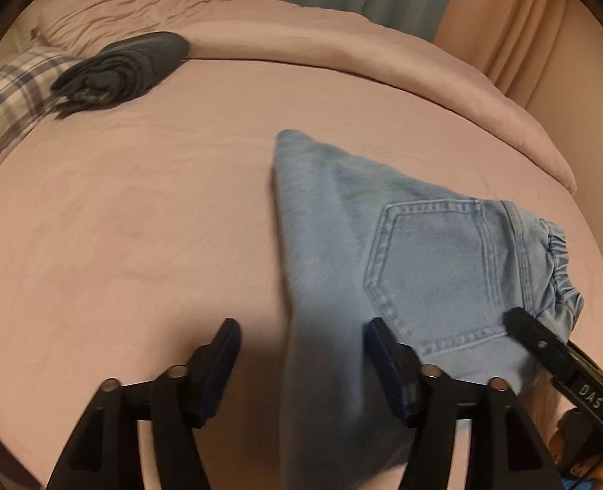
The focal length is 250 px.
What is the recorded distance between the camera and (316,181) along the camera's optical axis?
136mm

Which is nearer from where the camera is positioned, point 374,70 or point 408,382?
point 408,382

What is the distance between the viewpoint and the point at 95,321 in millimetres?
108

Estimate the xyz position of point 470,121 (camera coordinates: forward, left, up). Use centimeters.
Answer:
(42.1, -38.0, 28.6)

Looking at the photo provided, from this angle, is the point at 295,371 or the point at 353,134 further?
the point at 353,134

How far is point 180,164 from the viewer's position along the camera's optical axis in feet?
0.627

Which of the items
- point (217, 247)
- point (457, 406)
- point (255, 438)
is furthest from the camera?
point (217, 247)

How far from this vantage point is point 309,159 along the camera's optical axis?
14.1 cm

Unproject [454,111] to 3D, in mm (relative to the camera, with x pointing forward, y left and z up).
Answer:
(416, -333, 300)

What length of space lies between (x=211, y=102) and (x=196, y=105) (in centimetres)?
2.0

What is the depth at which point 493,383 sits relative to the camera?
56 mm

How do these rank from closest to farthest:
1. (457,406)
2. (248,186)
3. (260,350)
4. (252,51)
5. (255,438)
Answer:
1. (457,406)
2. (255,438)
3. (260,350)
4. (248,186)
5. (252,51)

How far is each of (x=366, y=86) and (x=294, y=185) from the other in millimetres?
378

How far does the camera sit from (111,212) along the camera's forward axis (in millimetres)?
153

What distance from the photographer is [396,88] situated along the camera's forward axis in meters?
0.414

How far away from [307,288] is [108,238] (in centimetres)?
14.6

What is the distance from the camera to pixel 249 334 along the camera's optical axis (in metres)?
0.124

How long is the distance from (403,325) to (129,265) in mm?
168

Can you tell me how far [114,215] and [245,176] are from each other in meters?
0.110

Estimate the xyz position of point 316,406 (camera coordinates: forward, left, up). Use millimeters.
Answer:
(87, -6, -66)

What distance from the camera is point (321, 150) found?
15.1 cm

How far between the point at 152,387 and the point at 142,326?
0.228 ft

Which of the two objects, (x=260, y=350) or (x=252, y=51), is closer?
(x=260, y=350)
